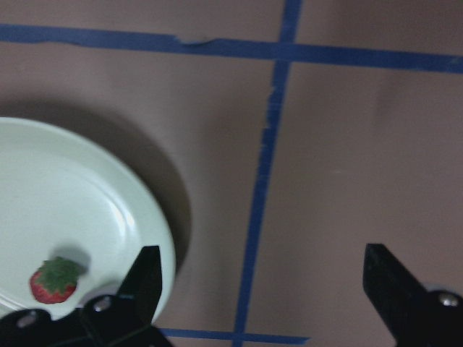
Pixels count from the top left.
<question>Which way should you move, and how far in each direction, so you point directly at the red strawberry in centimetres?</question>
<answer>Needs 14.2 centimetres to the left and 5.4 centimetres down to point at the red strawberry.</answer>
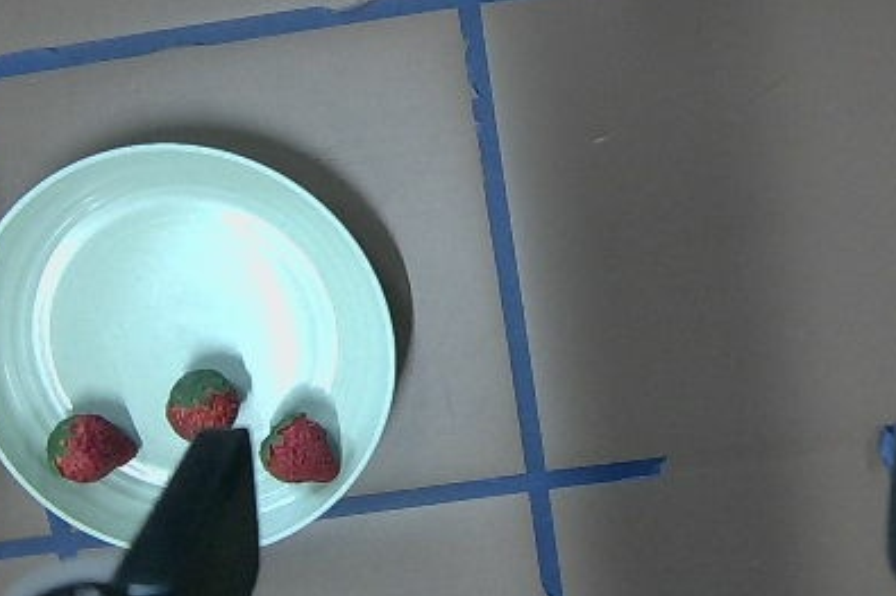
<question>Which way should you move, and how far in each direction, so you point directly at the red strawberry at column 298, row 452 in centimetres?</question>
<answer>Needs 10.7 centimetres to the left and 14.2 centimetres down to point at the red strawberry at column 298, row 452.</answer>
